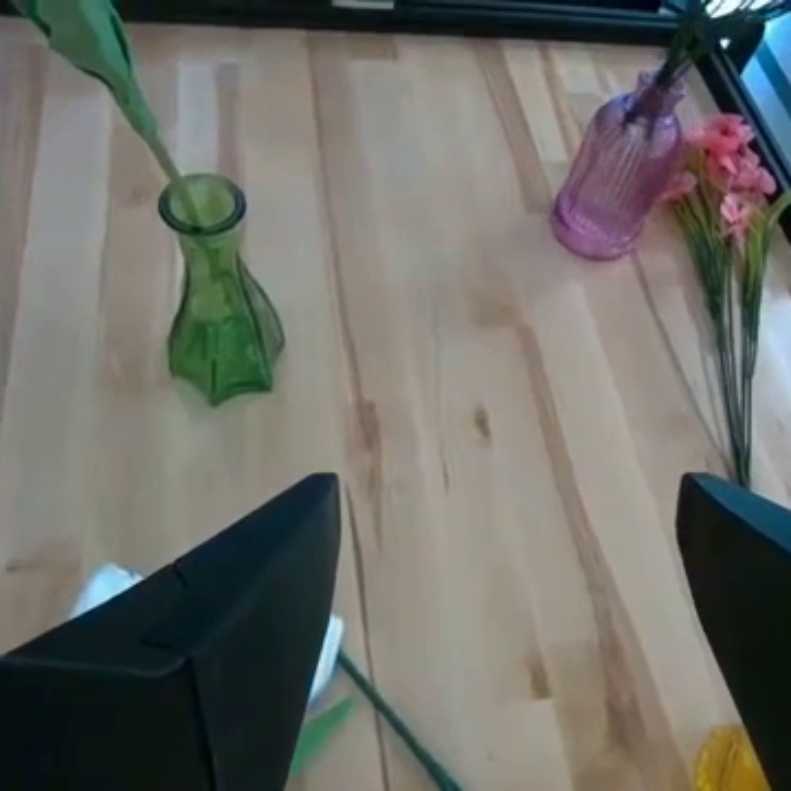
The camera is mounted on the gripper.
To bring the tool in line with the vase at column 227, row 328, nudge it left.
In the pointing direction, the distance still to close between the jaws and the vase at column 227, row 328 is 26.4 centimetres.
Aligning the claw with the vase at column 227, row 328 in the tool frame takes 13.2 centimetres left and 4.6 centimetres down.
